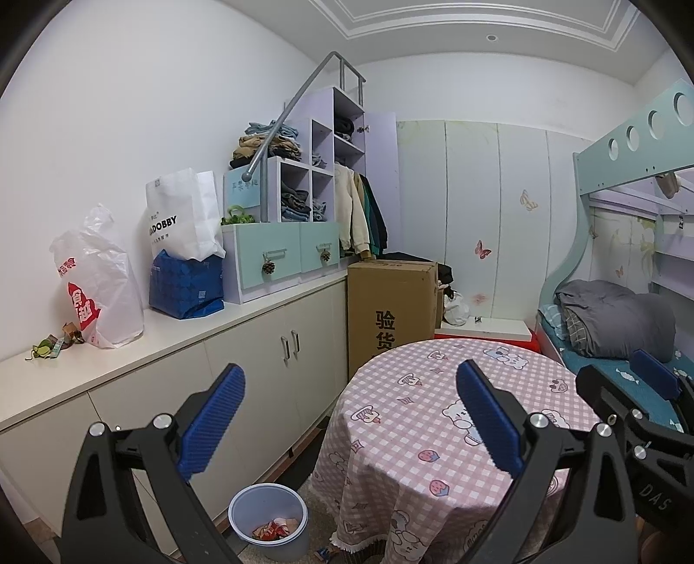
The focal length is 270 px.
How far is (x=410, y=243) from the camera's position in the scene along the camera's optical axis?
1.94m

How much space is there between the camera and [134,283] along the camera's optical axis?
1.943 feet

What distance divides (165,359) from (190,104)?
116.2 centimetres

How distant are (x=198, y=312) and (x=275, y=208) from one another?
540 millimetres

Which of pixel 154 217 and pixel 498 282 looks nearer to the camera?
pixel 154 217

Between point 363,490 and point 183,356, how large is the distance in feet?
1.80

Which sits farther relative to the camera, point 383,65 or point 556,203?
point 383,65

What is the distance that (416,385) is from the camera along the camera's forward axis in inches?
21.10

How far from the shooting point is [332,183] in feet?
4.83

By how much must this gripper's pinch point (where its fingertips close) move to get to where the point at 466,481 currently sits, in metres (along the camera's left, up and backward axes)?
(-0.165, -0.233, -0.146)

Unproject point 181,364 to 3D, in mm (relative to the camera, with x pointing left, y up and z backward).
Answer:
(448, -197, -592)

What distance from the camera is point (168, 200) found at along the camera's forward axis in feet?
2.33

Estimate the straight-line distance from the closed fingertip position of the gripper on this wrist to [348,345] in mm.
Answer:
1448

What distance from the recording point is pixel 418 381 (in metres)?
0.55

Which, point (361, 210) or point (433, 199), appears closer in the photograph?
point (361, 210)

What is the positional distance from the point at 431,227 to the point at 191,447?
197.1 centimetres

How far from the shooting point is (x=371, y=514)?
0.37 meters

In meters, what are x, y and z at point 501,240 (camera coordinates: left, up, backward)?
(-1.080, 0.356, -1.656)

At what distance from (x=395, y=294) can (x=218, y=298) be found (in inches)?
32.79

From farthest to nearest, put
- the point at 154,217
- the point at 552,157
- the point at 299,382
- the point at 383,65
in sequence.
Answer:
the point at 383,65 > the point at 552,157 > the point at 299,382 > the point at 154,217

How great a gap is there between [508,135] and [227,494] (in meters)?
2.58

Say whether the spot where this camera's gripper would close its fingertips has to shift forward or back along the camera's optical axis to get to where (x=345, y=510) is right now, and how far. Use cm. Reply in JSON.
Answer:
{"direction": "forward", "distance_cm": 24.9}

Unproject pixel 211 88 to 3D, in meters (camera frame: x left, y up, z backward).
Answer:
(0.716, 1.044, -0.948)

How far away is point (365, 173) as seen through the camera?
6.140ft

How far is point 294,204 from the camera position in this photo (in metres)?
1.16

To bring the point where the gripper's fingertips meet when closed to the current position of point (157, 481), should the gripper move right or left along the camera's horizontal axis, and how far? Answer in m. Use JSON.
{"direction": "left", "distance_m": 0.049}

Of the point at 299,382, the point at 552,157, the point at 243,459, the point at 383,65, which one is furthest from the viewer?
the point at 383,65
